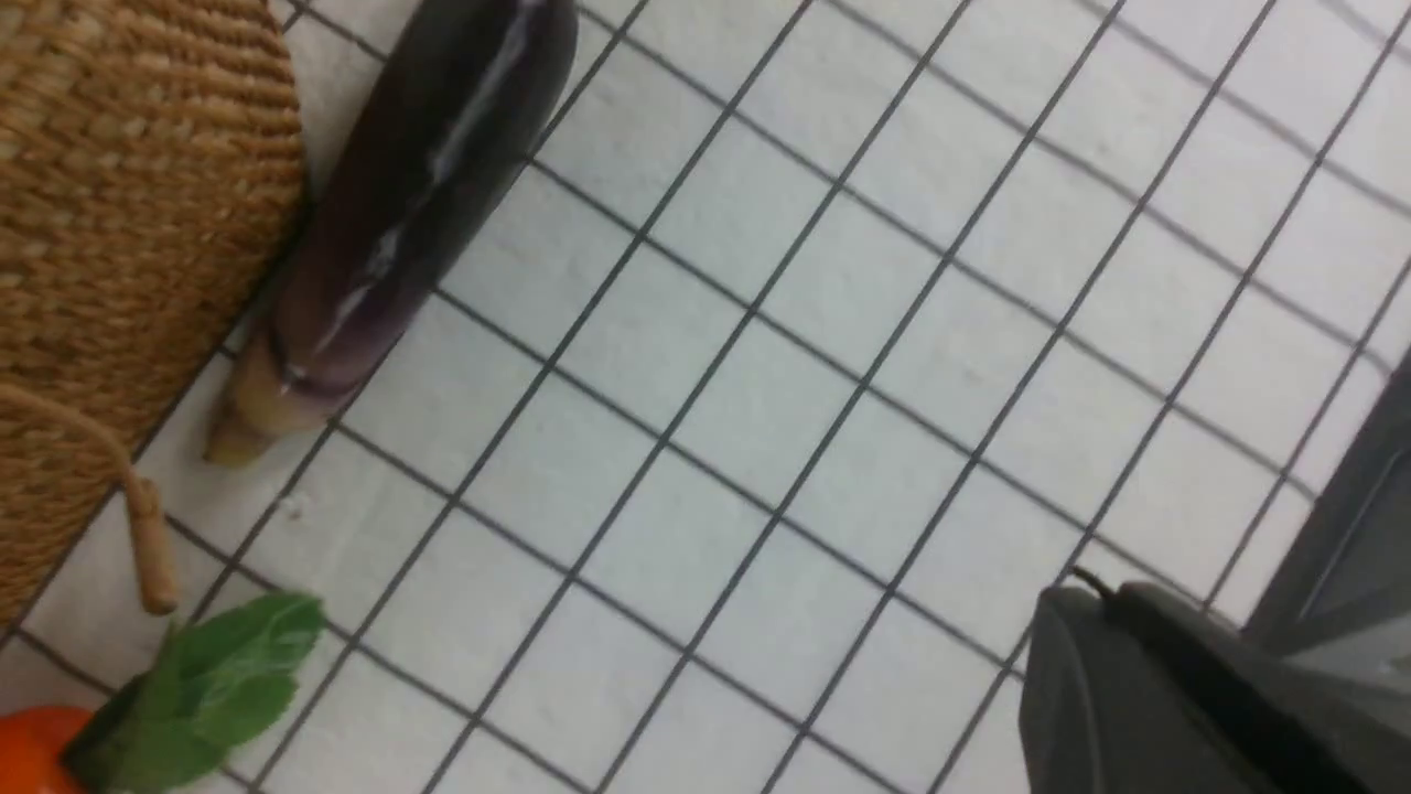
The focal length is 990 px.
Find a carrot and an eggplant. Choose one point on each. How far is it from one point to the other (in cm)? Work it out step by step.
Carrot: pixel (28, 750), depth ≈ 24.3 cm
Eggplant: pixel (408, 188), depth ≈ 25.8 cm
Difference across the image ≈ 16.6 cm
Depth difference = 25.8 − 24.3 = 1.5 cm
Distance = √(difference across the image² + depth difference²) = √(16.6² + 1.5²) = 16.7 cm
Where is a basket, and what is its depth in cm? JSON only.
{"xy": [121, 199], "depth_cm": 19.9}
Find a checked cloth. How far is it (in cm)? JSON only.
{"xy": [794, 441], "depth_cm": 29.1}
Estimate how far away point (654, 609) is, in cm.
28.4
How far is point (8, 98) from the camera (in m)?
0.169
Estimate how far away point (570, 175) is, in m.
0.297
